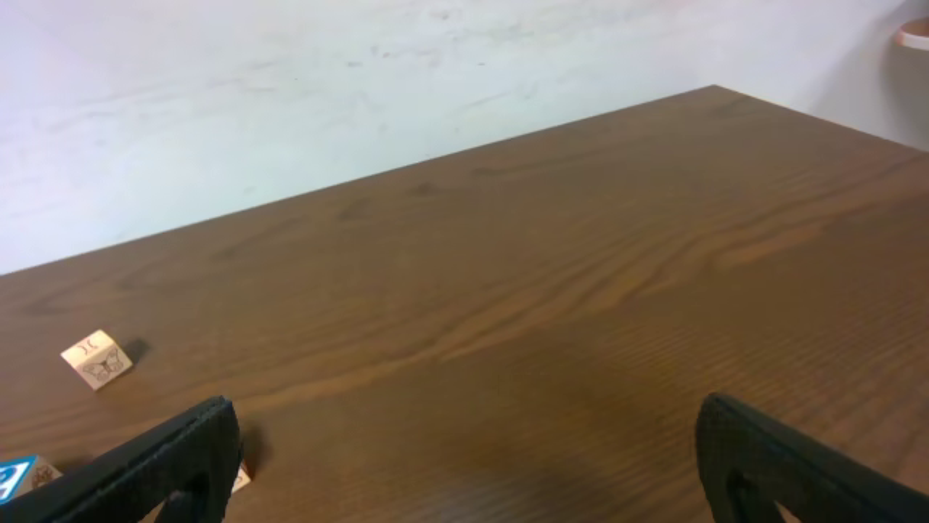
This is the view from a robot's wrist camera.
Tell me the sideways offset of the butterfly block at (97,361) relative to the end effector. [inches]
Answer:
Roughly 11.0 inches to the left for the butterfly block at (97,361).
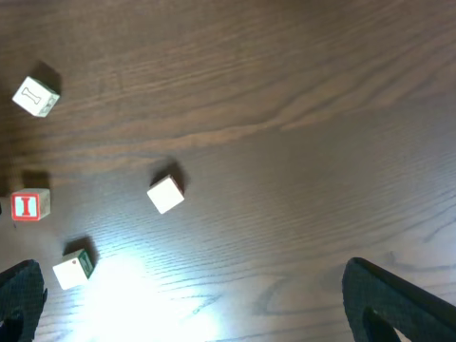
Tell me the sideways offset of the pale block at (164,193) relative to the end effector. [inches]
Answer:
Roughly 1.1 inches to the left for the pale block at (164,193).
